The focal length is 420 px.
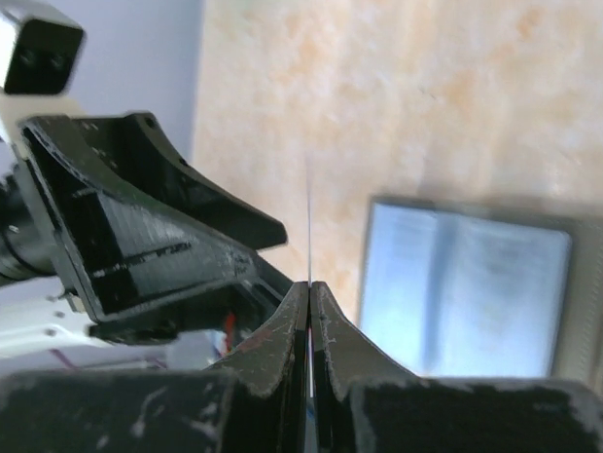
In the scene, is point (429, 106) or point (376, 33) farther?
point (376, 33)

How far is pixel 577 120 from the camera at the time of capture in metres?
0.180

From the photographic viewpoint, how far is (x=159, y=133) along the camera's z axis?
0.264m

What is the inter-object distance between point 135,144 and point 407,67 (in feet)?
0.584

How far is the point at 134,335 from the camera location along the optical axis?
17.54 inches

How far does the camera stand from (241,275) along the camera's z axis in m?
0.195

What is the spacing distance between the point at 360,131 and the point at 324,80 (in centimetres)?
7.4

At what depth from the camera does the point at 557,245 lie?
0.581 feet

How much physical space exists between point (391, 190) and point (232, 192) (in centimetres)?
30.3

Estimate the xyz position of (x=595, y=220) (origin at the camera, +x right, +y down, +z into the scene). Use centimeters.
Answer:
(12.6, -0.3, 17.2)

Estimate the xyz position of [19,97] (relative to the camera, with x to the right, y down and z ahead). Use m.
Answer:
(-0.143, -0.065, 0.221)

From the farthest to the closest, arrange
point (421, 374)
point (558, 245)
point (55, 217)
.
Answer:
point (421, 374) > point (55, 217) > point (558, 245)

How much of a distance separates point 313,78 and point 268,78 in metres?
0.097

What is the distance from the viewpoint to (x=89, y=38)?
2.195 ft

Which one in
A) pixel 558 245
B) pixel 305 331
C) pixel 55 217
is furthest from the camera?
pixel 55 217

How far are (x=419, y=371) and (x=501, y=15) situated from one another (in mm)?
200

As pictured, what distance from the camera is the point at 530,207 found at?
0.199m

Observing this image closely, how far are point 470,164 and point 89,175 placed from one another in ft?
0.630

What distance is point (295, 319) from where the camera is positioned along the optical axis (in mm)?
104

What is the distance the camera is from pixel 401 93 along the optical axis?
279 mm

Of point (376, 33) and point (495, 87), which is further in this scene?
point (376, 33)

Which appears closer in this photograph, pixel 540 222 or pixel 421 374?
pixel 540 222

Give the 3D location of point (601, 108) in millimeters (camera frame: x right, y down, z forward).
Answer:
(128, -50, 172)
